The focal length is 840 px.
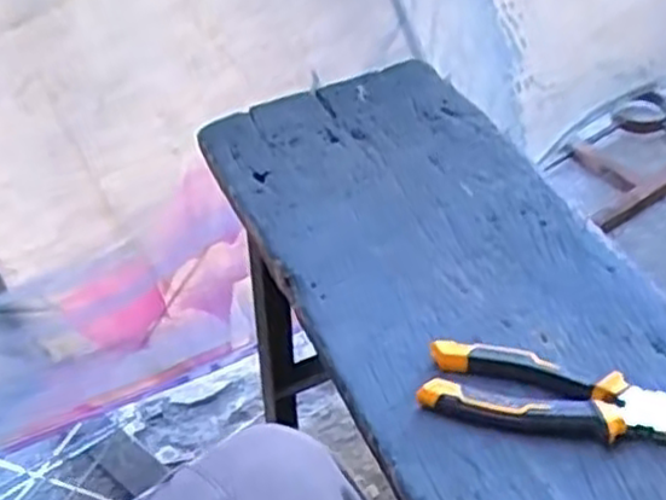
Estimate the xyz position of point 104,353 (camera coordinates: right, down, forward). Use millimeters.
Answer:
(-280, 129, 1045)

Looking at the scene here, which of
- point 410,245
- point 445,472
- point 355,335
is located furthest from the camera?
point 410,245

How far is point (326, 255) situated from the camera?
67.3 cm

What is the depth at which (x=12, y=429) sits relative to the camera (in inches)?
38.55

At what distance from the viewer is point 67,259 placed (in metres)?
1.021

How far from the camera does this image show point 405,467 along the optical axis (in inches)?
20.55

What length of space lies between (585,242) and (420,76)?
284 millimetres

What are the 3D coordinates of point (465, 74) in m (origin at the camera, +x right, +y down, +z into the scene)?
(0.180, -0.234, 1.140)

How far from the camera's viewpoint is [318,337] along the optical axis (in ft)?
1.972

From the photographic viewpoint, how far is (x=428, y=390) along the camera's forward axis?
0.537 metres

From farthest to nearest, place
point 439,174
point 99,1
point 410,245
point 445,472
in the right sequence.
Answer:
point 99,1 → point 439,174 → point 410,245 → point 445,472

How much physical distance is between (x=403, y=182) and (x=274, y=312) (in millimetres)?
211

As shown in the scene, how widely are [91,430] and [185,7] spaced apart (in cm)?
51.4

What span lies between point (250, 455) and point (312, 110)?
469 millimetres

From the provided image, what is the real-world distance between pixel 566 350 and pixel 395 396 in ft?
0.421

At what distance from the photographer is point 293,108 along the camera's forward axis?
84.4 centimetres

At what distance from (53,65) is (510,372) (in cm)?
63.9

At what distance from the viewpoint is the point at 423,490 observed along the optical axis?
507mm

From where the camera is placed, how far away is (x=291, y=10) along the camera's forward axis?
41.60 inches

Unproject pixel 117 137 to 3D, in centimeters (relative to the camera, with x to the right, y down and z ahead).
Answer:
(-24.9, -12.9, 101.3)

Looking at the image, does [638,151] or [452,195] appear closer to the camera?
[452,195]

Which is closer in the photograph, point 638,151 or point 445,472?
point 445,472

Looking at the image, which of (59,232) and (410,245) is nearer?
(410,245)
